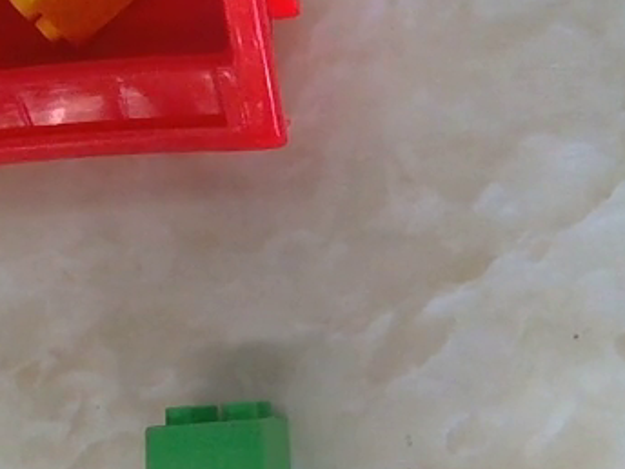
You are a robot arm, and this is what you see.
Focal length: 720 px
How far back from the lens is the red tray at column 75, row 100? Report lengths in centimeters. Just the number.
20.2
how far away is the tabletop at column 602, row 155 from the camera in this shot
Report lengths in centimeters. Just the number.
21.3
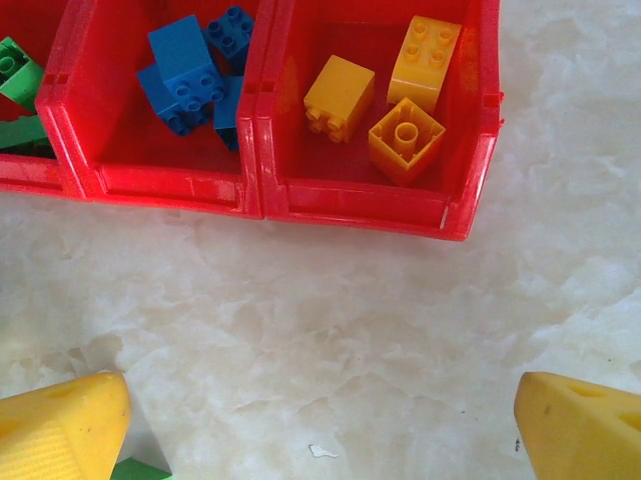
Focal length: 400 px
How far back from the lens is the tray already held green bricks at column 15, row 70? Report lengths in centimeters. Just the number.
27.7
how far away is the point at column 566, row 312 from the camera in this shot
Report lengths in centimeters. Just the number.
23.6
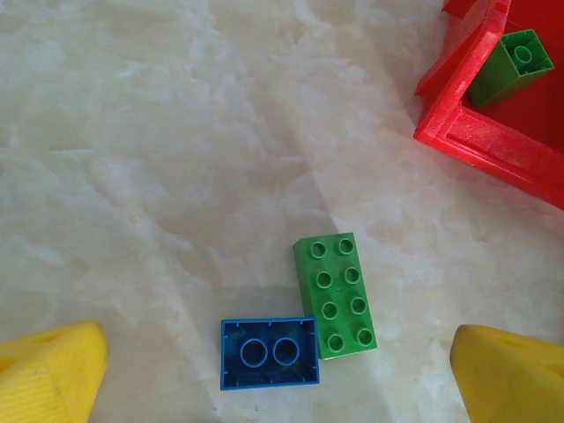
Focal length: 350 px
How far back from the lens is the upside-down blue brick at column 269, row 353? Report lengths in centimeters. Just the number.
17.1
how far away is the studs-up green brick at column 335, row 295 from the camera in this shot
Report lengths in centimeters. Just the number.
18.3
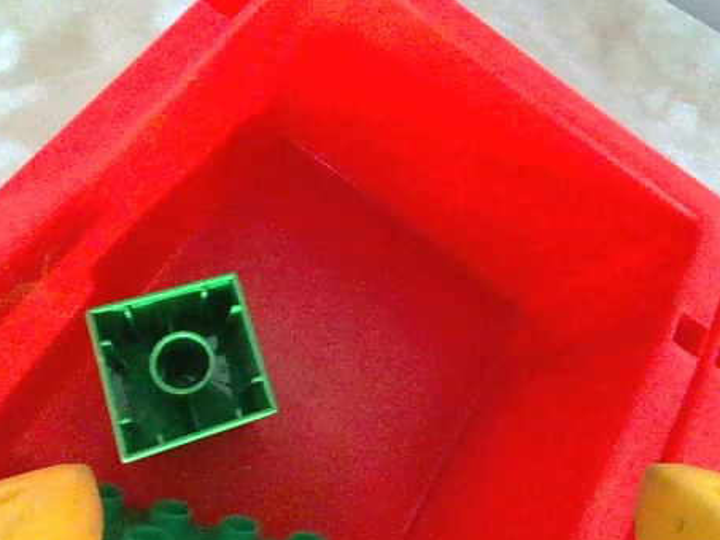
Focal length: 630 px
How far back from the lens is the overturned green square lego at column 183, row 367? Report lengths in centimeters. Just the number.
14.4
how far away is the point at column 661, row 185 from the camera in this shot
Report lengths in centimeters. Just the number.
13.4
